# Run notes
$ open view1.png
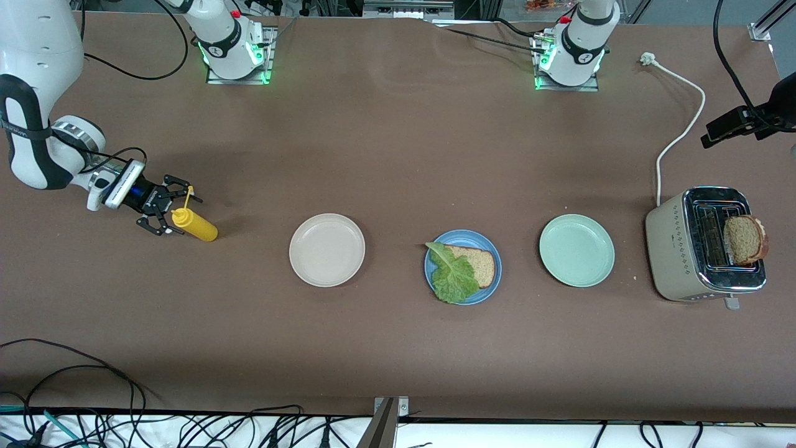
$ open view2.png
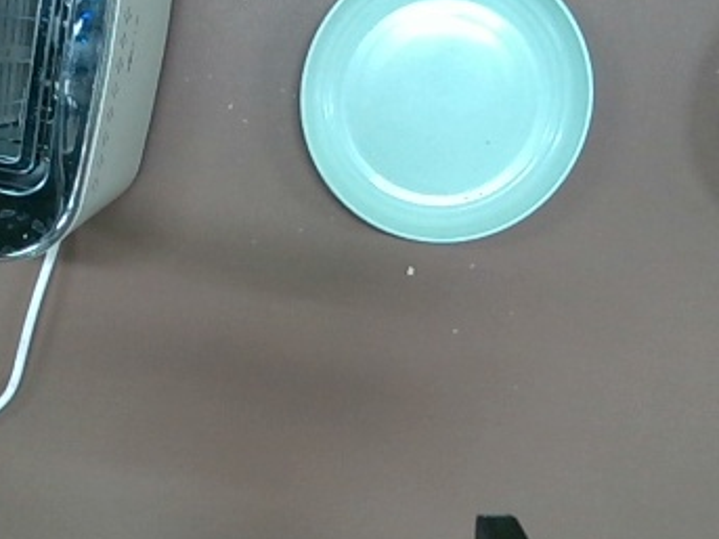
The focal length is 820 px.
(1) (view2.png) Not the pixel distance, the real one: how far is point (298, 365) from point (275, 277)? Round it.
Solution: approximately 0.07 m
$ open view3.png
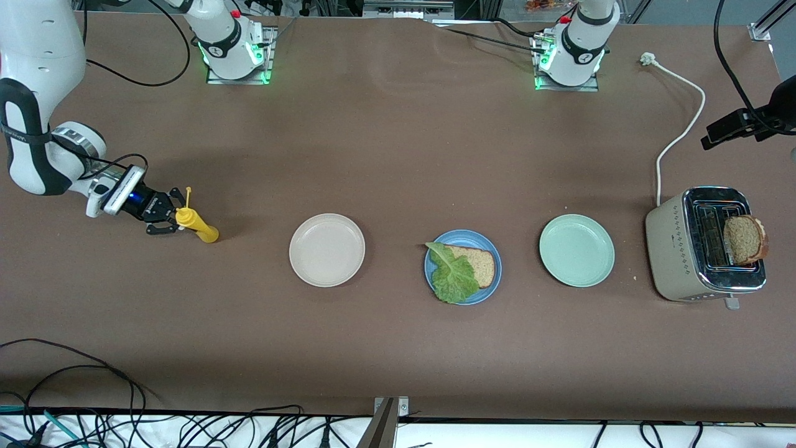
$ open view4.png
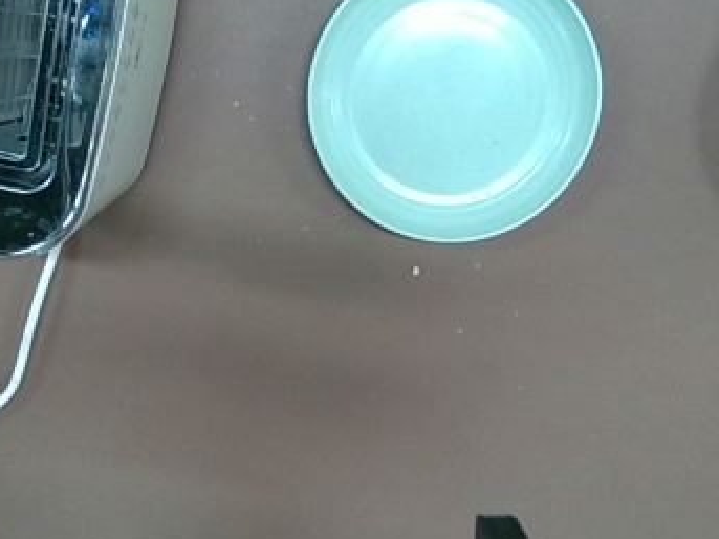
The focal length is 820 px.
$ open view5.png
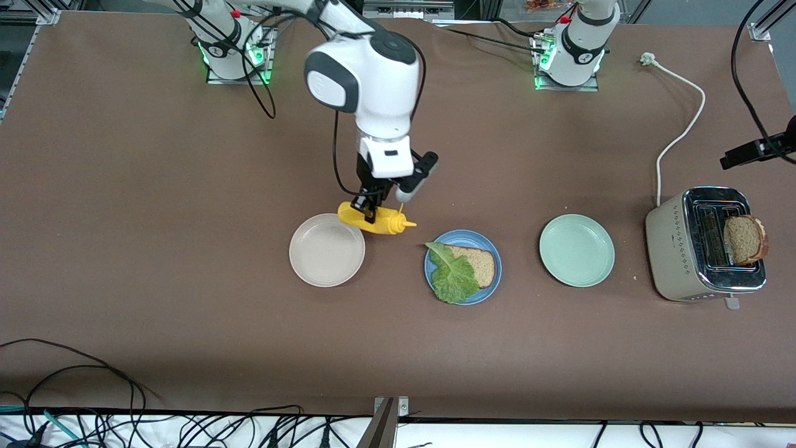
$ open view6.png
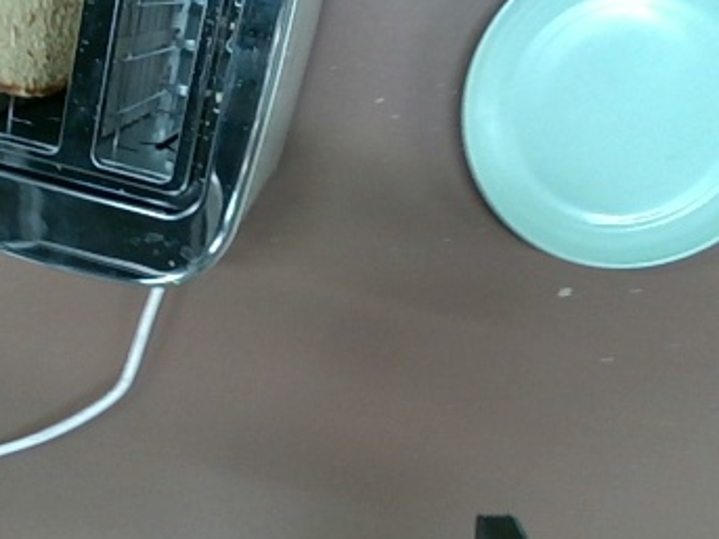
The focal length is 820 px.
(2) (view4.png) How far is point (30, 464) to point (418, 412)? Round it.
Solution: approximately 0.31 m
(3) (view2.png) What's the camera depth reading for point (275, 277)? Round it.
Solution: approximately 0.61 m
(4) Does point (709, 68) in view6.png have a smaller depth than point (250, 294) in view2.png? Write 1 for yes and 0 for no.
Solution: 1
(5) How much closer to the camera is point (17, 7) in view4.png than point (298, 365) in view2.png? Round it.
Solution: 0.22 m
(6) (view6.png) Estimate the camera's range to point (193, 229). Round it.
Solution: approximately 0.36 m
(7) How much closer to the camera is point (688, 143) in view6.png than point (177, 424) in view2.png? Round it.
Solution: 0.12 m
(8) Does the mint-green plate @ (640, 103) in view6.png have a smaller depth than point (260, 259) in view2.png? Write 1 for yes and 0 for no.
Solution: 1
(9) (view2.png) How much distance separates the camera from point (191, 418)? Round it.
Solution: approximately 0.63 m
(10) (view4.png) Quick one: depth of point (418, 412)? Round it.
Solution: approximately 0.64 m
